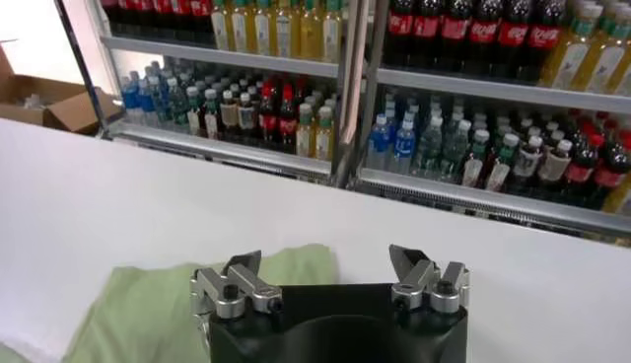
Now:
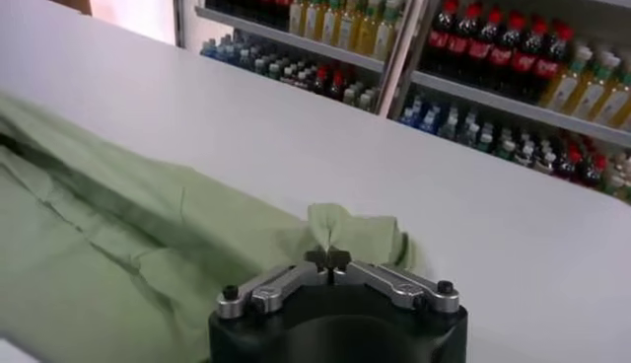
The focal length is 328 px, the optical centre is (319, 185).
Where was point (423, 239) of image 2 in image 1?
out of view
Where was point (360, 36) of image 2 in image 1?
[303, 38]
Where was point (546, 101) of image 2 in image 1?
[550, 77]
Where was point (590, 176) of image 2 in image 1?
[618, 160]
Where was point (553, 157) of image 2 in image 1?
[569, 145]
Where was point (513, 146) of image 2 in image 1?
[516, 139]
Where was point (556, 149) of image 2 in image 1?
[568, 132]
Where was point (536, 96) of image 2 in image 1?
[536, 73]
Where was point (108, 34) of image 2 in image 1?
out of view
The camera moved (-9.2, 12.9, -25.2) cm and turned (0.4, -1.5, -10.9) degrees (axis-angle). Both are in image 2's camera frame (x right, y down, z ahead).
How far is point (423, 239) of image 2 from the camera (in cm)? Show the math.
In image 1: out of view, so can't triangulate
Depth by eye ≈ 35.6 cm
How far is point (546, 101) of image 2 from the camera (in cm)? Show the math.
In image 1: (550, 77)
Lens distortion: small
Without the rotation = (550, 77) rotated by (-0.4, 1.5, 10.9) degrees = (579, 125)
Disparity in x = 579 - 546 = 33 px
Pixels from centre = 579 - 319 = 260 px
Depth = (focal length · move right - pixels from centre · move ahead) / disparity = (328 · (-9.2) - 260 · (-25.2)) / 33 = (-3017.6 - (-6552)) / 33 = 3534.4 / 33 = 107.1 cm
